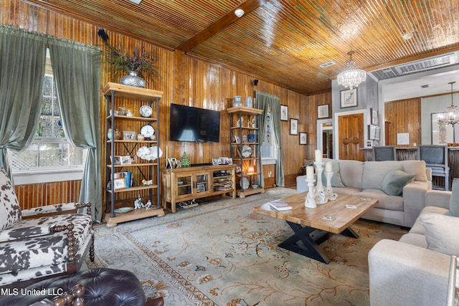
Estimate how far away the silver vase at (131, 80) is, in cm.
334.8
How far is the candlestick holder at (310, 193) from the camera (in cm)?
227.3
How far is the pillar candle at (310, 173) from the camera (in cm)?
218.2
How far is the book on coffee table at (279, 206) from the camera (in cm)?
225.5
